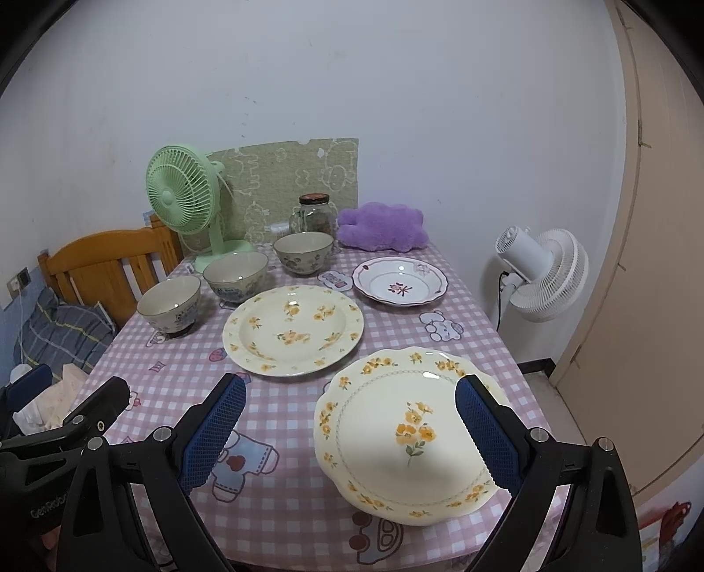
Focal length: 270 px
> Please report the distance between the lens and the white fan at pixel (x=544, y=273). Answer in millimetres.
588 millimeters.
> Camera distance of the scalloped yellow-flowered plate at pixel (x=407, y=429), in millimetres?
265 millimeters.
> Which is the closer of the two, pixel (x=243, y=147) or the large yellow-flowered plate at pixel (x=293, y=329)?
The large yellow-flowered plate at pixel (x=293, y=329).
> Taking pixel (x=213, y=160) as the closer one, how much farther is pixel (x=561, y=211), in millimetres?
101 millimeters.
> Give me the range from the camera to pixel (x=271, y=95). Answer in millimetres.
518 millimeters.
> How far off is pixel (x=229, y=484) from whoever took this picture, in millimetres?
209 millimeters.
